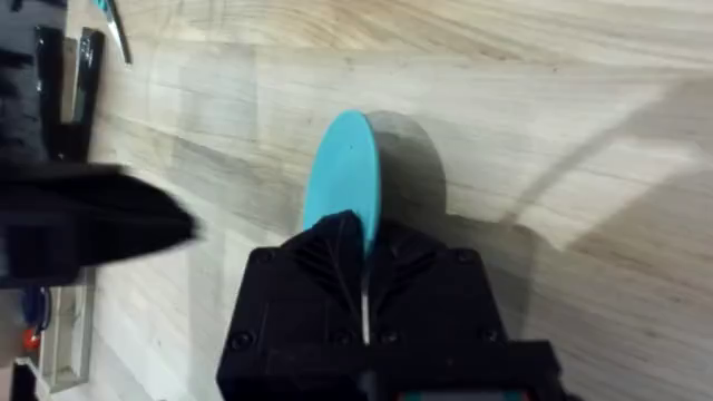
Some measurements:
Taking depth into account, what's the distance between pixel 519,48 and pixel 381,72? 82 mm
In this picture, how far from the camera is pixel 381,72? 248 mm
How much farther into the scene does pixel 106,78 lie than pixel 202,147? 136 mm
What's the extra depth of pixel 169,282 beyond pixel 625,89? 238 mm
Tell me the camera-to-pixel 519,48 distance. 197 mm
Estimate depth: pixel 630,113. 170 mm
